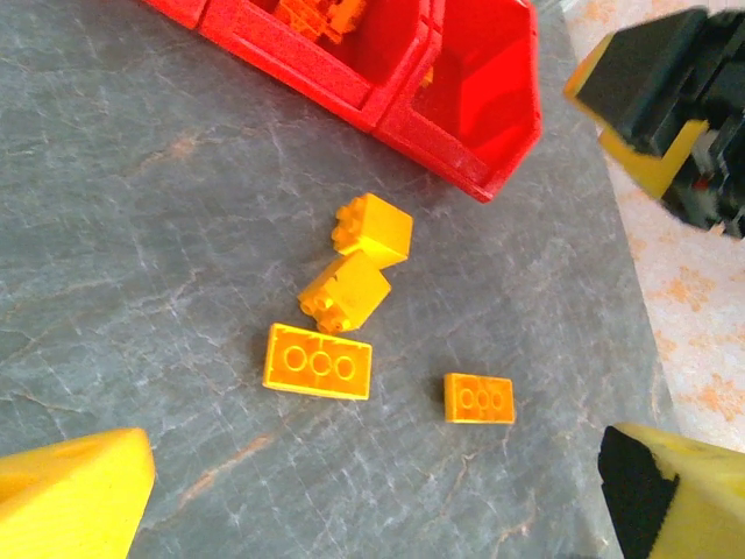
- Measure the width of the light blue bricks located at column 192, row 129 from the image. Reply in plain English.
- I can't tell, because I don't see any light blue bricks.
- I'm curious how wide the yellow brick located at column 317, row 362 is. Reply in plain English.
- The breadth of the yellow brick located at column 317, row 362 is about 1.3 inches.
